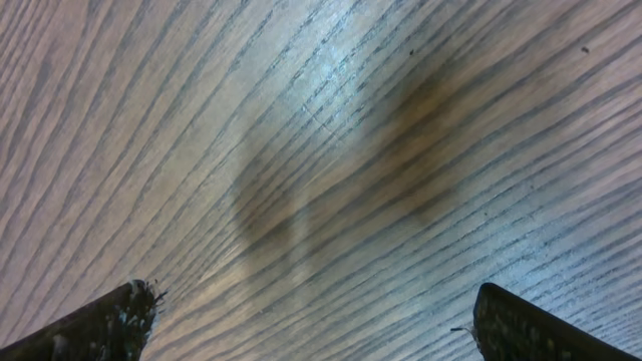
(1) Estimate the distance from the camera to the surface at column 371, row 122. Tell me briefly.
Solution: Somewhere near 0.120 m.
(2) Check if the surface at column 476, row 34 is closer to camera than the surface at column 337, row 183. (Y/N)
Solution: Y
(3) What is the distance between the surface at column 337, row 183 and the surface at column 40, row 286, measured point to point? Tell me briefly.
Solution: Roughly 0.187 m in a straight line.
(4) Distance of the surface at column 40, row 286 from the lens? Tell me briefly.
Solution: Roughly 0.186 m.
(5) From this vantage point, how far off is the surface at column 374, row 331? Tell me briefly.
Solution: 0.147 m.
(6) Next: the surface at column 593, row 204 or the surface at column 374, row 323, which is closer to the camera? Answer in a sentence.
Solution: The surface at column 593, row 204 is closest.
